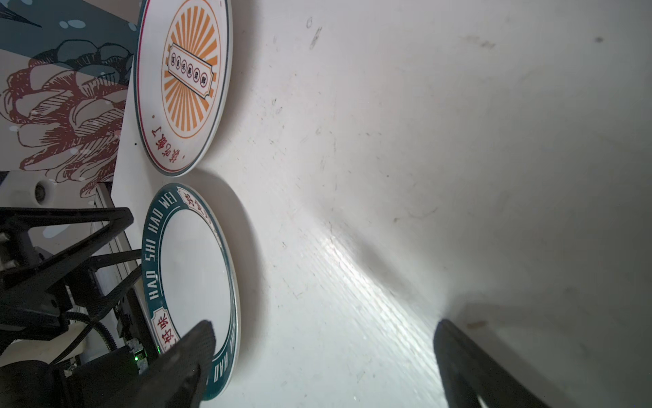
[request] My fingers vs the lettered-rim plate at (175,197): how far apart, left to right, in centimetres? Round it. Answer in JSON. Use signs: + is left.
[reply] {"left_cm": 14}
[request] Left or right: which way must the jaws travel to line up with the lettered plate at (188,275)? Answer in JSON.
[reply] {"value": "left"}
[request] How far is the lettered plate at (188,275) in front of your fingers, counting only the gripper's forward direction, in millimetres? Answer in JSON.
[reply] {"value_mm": 110}
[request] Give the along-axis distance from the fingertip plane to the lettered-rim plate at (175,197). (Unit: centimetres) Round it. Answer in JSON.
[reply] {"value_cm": 13}
